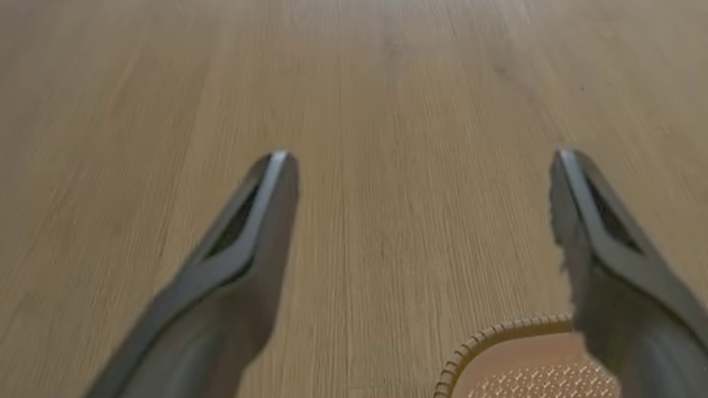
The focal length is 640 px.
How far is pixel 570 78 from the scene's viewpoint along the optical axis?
2.969 ft

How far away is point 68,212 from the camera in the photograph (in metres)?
0.758

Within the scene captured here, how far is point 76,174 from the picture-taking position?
0.796 metres

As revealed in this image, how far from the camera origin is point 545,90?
0.884m

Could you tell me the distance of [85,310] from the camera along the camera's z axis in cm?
67.3

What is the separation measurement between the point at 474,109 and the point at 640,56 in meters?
0.317

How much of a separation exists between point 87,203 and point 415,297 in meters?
0.383

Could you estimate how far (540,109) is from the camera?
85.6 centimetres

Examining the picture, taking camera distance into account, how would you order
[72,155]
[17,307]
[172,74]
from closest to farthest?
[17,307]
[72,155]
[172,74]

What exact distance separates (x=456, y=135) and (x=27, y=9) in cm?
71.3

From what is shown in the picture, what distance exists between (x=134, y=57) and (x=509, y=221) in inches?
23.15

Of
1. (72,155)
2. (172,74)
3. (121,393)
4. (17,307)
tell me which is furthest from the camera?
(172,74)

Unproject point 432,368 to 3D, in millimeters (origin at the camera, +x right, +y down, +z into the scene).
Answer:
(73, 153, 611)

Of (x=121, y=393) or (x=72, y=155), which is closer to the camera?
(x=121, y=393)

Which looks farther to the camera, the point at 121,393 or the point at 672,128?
the point at 672,128

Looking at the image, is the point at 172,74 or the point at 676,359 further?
the point at 172,74

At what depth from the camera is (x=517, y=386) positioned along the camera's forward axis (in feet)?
1.593

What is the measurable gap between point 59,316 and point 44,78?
402mm

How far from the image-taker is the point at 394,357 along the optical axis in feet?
2.042

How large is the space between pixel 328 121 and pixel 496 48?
1.004 feet

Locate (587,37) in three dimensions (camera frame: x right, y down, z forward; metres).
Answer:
(0.378, -0.261, 0.977)

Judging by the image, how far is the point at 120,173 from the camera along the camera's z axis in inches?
31.23

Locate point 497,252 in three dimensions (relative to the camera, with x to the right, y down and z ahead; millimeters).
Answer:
(155, 58, 696)
